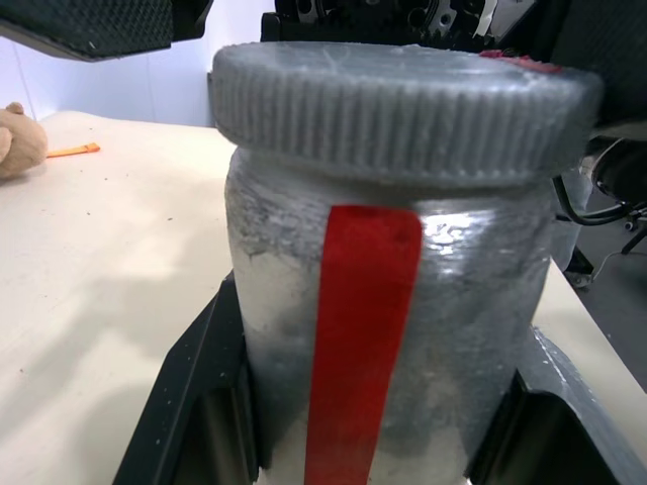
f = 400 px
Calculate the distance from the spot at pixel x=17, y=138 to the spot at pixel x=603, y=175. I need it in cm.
49.4 centimetres

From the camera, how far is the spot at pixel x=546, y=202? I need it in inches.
Estimated at 2.4 inches.

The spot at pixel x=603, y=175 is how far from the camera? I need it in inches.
Looks like 10.7 inches.

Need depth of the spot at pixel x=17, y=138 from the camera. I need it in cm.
Roughly 36.7 centimetres from the viewpoint.

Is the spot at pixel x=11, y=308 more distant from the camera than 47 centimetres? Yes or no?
No

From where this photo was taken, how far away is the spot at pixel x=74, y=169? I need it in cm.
The camera is 45.5 centimetres from the spot at pixel x=74, y=169.

